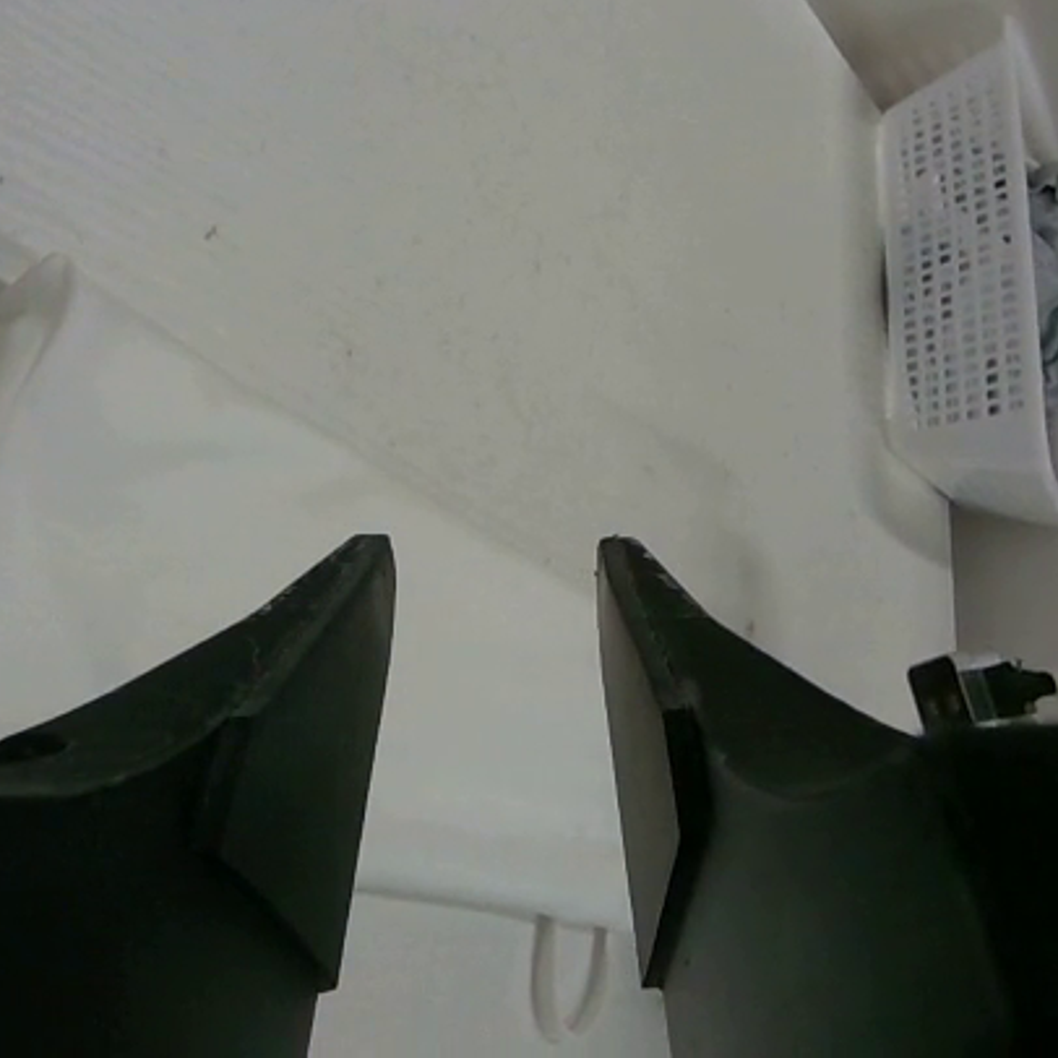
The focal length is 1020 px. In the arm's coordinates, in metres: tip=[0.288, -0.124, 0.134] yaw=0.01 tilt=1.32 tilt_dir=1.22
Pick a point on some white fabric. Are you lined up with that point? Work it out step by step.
White fabric: at (87, 504)
Spot straight below the gripper: (46, 609)
Gap right in the picture ≈ 0.006 m
Gap up in the picture ≈ 0.024 m
Picture right, in the arm's axes = (cos(yaw), sin(yaw)) = (cos(0.01), sin(0.01)) = (1.000, 0.010)
Picture up, in the arm's axes = (-sin(yaw), cos(yaw)) = (-0.010, 1.000)
Move = gap right * picture right + gap up * picture up = 0.006 * (1.000, 0.010) + 0.024 * (-0.010, 1.000) = (0.006, 0.024) m
New position = tip + move = (0.288, -0.124) + (0.006, 0.024) = (0.294, -0.100) m
Distance to move = sqrt(0.006^2 + 0.024^2) = 0.025 m
Lined up (within 0.02 m)? 0.025 >= 0.02, so no
